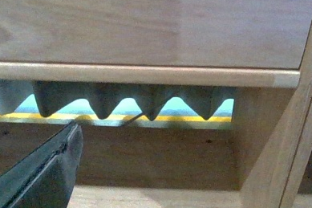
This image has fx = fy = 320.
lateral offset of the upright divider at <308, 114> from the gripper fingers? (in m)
Right 0.13 metres.
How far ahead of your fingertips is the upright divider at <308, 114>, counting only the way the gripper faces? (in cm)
19 centimetres.
